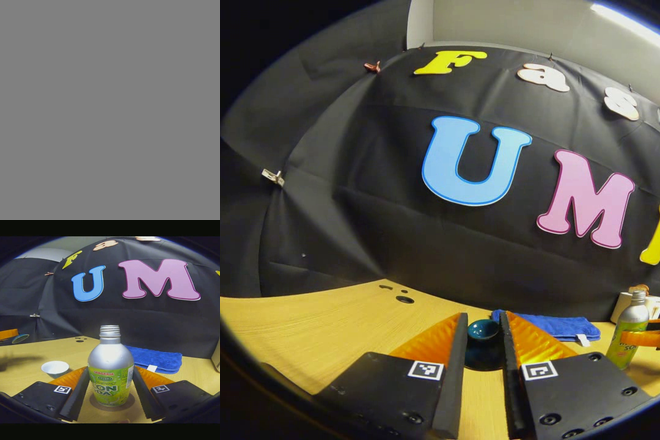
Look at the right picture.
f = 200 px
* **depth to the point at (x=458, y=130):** 61.8 centimetres
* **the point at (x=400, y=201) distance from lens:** 64.6 centimetres
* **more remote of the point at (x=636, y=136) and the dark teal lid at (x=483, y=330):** The point at (x=636, y=136)
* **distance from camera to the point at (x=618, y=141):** 53.0 centimetres
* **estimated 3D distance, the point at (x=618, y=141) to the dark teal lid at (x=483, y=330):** 97.4 centimetres
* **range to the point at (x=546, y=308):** 55.5 centimetres
